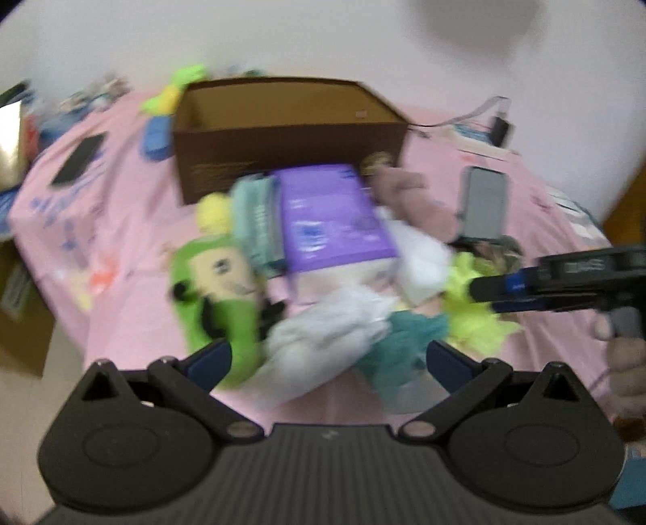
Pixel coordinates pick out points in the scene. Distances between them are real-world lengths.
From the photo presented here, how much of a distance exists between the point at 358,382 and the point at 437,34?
818mm

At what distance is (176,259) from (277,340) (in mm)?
107

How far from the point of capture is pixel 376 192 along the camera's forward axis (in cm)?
36.5

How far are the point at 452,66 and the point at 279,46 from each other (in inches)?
18.33

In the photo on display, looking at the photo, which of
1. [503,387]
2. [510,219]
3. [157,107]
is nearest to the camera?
[503,387]

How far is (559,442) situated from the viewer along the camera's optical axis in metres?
0.044

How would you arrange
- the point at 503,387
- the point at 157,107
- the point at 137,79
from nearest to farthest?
the point at 503,387, the point at 157,107, the point at 137,79

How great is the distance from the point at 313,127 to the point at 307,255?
6.45 inches

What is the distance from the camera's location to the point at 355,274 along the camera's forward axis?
0.273 meters

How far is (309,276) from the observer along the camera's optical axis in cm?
25.8

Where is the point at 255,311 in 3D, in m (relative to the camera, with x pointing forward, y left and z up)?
(0.233, 0.061, -0.035)

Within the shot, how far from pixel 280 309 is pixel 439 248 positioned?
0.528 feet

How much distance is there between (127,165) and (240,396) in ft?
1.476

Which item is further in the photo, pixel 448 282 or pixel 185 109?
pixel 185 109

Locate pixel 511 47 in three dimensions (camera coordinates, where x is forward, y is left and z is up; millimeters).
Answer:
(565, -515, 632)

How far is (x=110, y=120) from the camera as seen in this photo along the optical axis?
50.5 centimetres

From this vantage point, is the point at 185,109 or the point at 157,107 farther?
the point at 157,107

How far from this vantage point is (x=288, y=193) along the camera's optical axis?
0.308m

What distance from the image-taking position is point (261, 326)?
0.231 m

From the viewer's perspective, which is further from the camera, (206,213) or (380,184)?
(380,184)

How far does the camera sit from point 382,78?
681 mm

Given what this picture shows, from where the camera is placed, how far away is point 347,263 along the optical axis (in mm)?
260

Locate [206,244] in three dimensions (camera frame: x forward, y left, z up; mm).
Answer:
(232, 103, 19)
